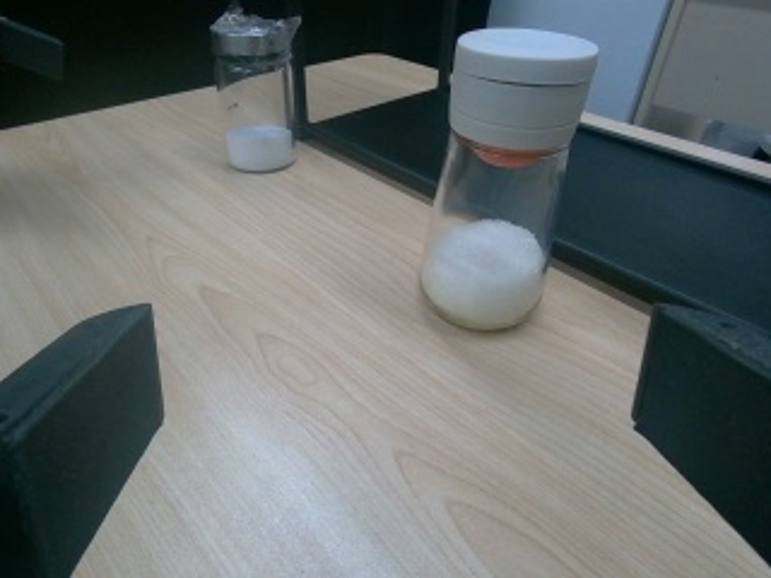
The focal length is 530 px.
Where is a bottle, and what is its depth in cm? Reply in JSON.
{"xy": [524, 68], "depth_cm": 20.4}
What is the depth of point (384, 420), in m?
0.24
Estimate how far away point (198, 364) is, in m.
0.26
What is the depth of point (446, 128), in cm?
49.8
